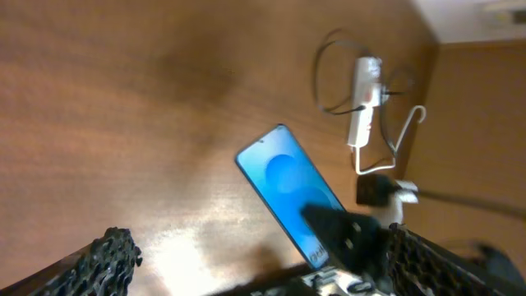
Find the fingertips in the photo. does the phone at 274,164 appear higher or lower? higher
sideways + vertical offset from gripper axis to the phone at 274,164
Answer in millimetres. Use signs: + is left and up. -13, -77
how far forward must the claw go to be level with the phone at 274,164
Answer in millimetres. 194
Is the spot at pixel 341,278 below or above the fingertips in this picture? below
